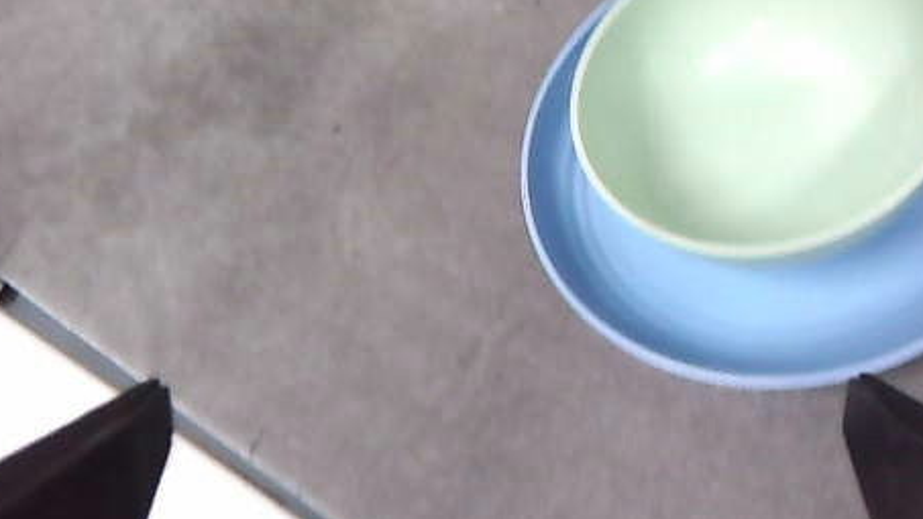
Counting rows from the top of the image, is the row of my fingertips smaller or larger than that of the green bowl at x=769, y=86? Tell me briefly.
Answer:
The row number is larger for the fingertips.
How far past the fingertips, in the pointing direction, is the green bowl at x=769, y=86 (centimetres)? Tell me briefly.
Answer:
Still 27.8 centimeters.
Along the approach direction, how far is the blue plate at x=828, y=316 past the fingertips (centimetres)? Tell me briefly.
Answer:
19.1 centimeters.
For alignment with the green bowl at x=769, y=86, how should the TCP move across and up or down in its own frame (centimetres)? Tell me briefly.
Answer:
Move 11.2 centimeters to the right and 3.0 centimeters down.
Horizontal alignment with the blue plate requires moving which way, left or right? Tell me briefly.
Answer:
Right.
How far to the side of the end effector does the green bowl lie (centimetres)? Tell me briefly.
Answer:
Looks like 11.2 centimeters to the right.
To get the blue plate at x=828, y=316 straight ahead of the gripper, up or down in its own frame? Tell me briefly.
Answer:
Go down.
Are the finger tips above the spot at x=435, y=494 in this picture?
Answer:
Yes.
